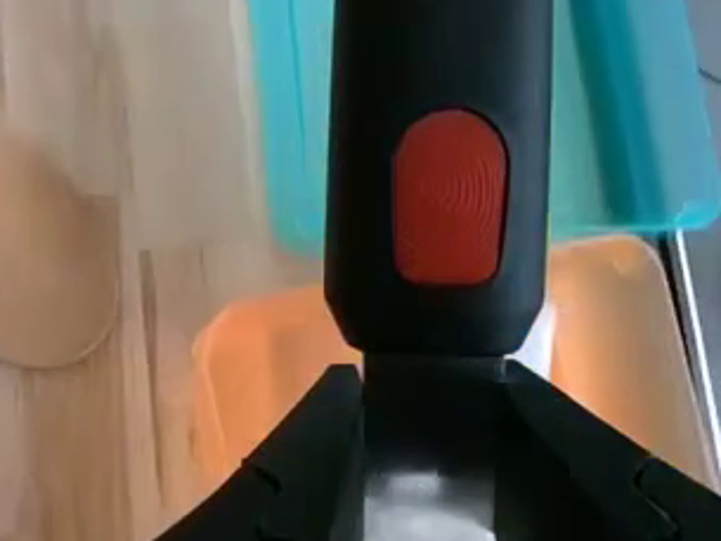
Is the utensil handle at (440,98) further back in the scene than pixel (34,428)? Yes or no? No
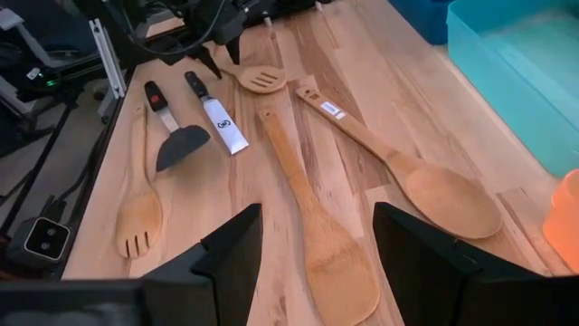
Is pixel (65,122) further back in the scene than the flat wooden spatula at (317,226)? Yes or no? Yes
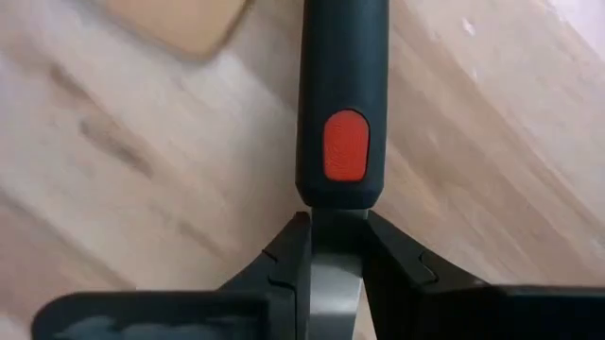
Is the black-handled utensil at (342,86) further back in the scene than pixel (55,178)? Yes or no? No
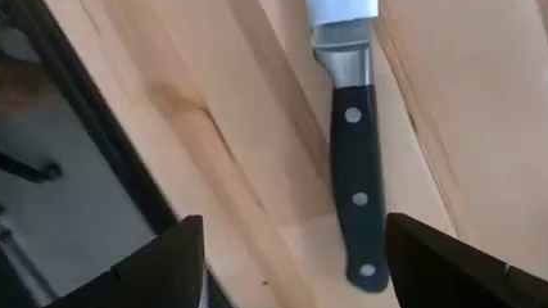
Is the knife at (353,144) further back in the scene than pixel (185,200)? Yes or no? No
